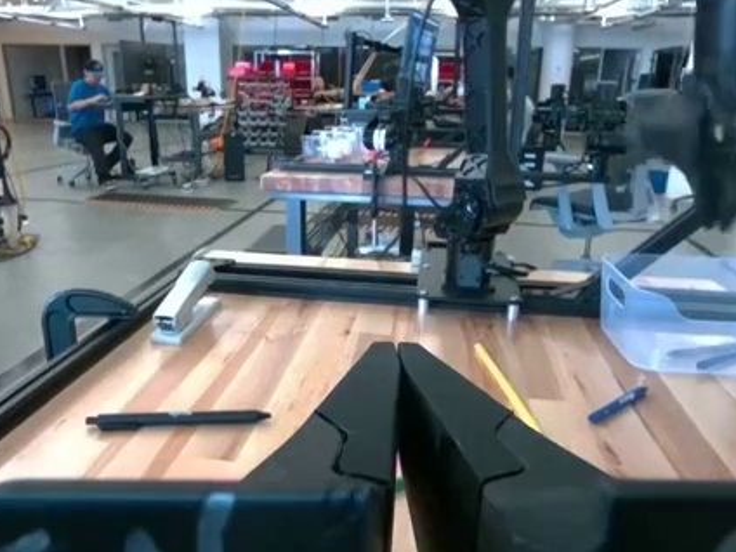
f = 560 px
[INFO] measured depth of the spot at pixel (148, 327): 0.628 m
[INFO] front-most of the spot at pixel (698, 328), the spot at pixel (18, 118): the spot at pixel (698, 328)
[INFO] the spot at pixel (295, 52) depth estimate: 4.769 m
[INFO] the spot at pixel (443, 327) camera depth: 0.647 m
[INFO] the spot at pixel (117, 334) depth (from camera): 0.586 m
